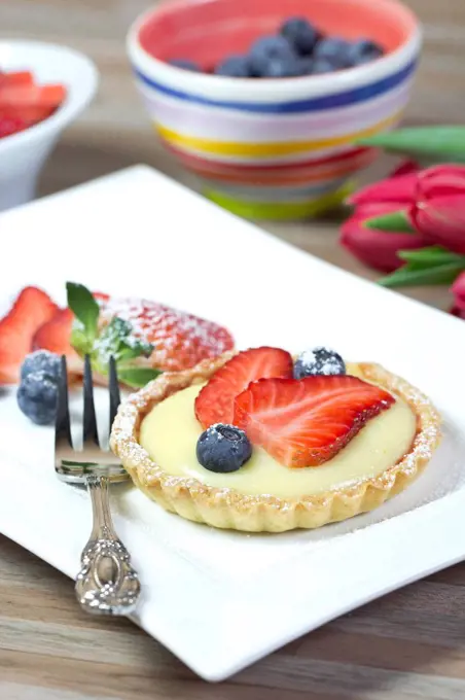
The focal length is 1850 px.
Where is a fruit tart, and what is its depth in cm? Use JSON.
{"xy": [275, 440], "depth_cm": 49.7}
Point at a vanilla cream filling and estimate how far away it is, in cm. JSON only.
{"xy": [261, 468], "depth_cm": 49.4}
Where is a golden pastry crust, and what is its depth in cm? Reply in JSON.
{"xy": [264, 506], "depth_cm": 47.8}
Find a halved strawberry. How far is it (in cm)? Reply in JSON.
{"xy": [308, 416], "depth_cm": 50.5}
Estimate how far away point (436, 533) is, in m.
0.470
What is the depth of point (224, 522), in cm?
48.7
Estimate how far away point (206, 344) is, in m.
0.576
